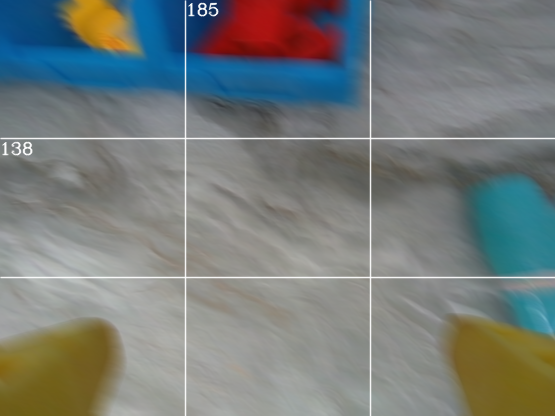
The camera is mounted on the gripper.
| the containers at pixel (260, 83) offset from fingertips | left: 1 cm, up: 5 cm, forward: 20 cm |
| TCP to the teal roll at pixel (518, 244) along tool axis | 11 cm |
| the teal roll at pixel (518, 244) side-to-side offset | right: 15 cm |
